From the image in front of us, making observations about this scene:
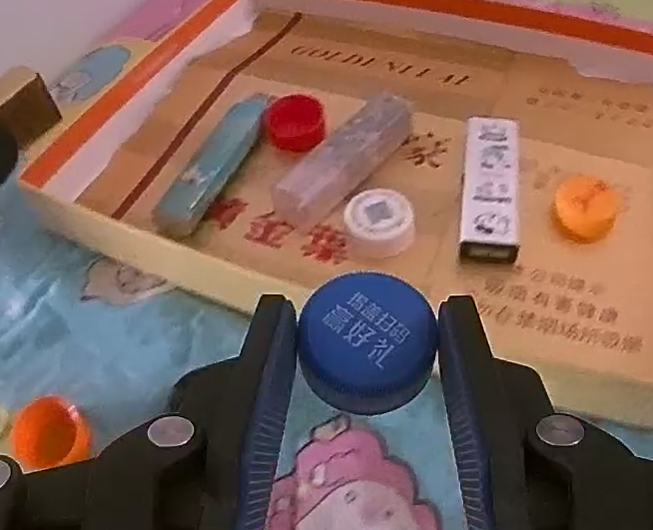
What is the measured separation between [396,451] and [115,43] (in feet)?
1.108

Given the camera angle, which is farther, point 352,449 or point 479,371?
point 352,449

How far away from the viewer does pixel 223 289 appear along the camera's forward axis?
0.776 ft

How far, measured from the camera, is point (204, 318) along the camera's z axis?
0.244 m

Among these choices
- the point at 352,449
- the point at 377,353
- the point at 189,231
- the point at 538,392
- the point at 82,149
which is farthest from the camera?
the point at 82,149

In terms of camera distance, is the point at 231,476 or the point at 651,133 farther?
the point at 651,133

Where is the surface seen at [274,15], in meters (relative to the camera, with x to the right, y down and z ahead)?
(-0.038, -0.169, 0.397)

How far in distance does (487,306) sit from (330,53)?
199 mm

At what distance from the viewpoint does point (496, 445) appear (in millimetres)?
83

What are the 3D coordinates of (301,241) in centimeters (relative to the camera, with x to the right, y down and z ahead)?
(-1.1, -1.0, 26.9)

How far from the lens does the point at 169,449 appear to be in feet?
0.265

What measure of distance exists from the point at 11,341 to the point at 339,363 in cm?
18.6

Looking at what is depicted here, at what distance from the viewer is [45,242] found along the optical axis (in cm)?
28.0

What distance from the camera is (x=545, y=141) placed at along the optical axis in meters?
0.292

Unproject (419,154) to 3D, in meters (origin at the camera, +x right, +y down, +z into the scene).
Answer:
(0.045, -0.053, 0.291)

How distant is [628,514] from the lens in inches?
2.55

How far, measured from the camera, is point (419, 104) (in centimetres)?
31.8

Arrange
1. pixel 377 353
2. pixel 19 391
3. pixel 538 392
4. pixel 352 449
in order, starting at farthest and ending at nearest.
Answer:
pixel 19 391 → pixel 352 449 → pixel 377 353 → pixel 538 392

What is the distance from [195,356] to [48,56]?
0.272 metres

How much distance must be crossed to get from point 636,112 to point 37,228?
32.3 cm

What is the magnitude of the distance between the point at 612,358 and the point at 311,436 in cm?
11.6

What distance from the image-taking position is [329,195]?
0.267m

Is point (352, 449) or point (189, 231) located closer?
point (352, 449)
